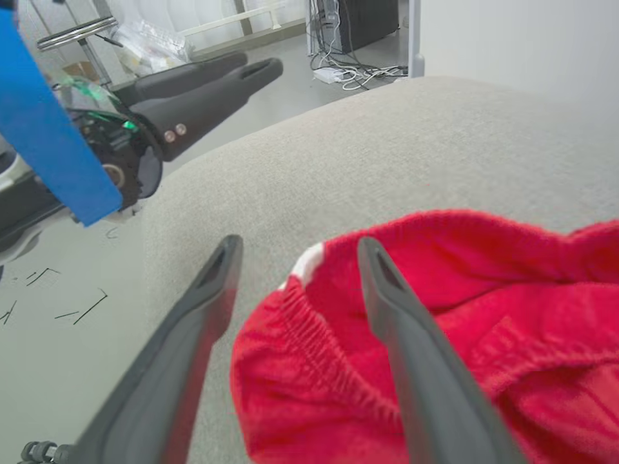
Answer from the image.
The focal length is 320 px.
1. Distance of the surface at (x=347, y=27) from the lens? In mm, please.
Around 1752 millimeters.
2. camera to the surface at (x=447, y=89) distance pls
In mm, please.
I'd estimate 430 millimeters.
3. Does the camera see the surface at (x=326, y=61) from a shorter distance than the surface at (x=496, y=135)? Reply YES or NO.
NO
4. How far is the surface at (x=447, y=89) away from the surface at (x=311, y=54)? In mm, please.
Estimated: 1935 millimeters.
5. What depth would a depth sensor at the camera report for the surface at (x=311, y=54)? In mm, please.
The depth is 2080 millimeters.
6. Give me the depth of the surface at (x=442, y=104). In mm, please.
Its depth is about 384 millimeters.
